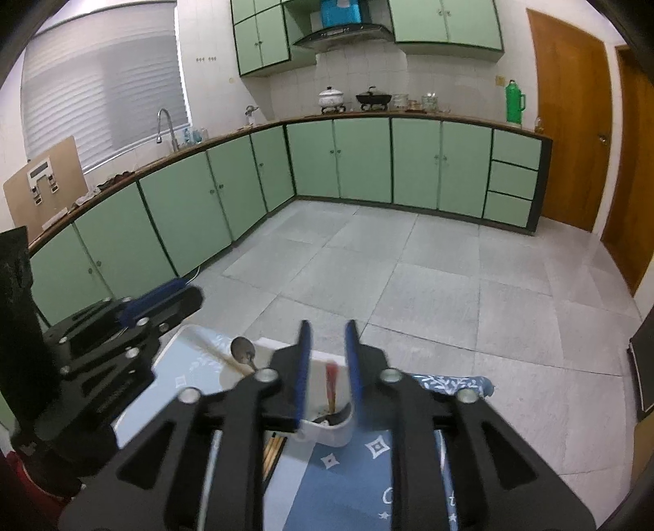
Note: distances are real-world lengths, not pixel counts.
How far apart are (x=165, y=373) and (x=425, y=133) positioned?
1.842 m

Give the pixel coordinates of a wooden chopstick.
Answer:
(217, 353)

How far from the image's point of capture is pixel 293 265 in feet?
4.852

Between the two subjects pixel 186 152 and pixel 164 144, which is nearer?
pixel 186 152

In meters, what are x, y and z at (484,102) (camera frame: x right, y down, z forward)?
(1.312, -1.365, 1.439)

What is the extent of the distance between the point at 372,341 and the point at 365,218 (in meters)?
1.102

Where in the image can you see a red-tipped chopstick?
(331, 386)

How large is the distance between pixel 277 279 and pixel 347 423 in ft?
4.048

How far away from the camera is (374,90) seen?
5.401 feet

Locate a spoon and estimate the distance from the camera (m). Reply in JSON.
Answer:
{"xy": [242, 351], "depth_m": 0.263}

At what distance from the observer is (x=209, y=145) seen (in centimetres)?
133.1

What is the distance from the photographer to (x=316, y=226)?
6.045 feet

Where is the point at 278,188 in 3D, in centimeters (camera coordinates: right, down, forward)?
(-42.2, -67.6, 207.6)

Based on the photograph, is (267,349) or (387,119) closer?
(267,349)

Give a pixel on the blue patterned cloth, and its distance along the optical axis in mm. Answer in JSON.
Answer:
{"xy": [368, 470], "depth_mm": 231}

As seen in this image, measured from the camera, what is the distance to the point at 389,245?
5.027ft

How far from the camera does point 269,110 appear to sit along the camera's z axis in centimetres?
236.2

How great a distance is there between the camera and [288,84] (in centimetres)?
213.6

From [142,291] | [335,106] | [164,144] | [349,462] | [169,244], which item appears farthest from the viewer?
[335,106]

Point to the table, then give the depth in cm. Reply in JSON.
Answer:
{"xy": [184, 367], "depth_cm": 38.0}

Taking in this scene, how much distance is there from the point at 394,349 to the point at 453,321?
0.316 metres

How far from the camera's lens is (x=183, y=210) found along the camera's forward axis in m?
1.302
